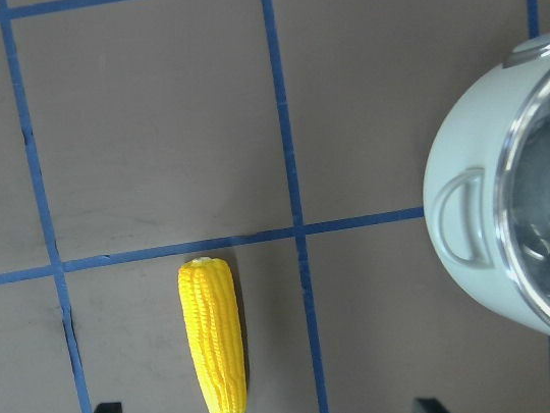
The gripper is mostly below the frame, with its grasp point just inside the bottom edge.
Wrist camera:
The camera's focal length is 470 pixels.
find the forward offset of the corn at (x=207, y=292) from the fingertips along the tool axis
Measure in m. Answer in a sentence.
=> Counting only the direction the gripper points, the corn at (x=207, y=292) is ahead of the jaw tips by 0.259 m.
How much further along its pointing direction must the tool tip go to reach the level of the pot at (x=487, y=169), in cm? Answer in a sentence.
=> In the gripper's forward direction, the gap from the tips to the pot at (x=487, y=169) measures 17.6 cm.
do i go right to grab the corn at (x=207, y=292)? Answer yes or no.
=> no
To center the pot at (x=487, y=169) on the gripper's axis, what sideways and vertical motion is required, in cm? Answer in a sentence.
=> To center the pot at (x=487, y=169) on the tool axis, the gripper moves 16.8 cm to the right and 9.0 cm up.
